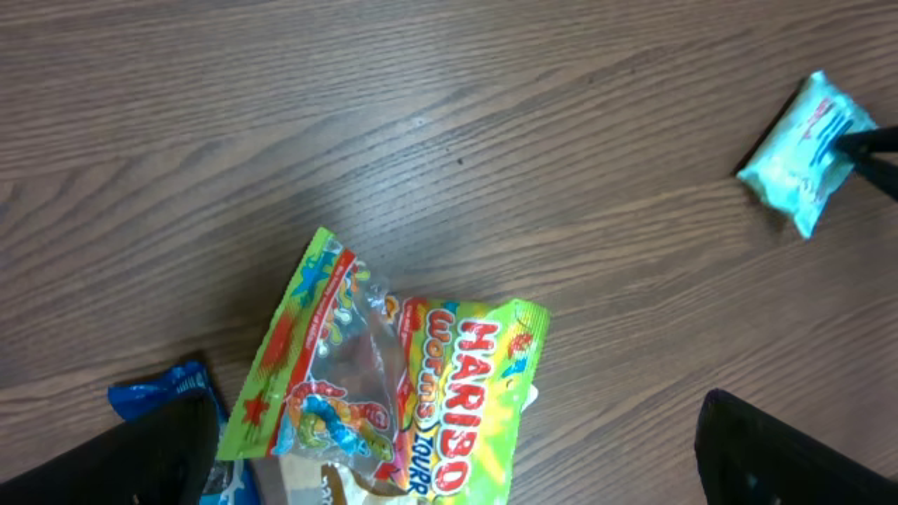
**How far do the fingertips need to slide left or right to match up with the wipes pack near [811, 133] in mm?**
right by 310 millimeters

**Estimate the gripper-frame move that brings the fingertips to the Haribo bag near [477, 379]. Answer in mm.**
right by 17 millimeters, down by 118 millimeters, forward by 145 millimeters

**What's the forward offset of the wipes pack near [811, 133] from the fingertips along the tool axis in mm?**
324 millimeters

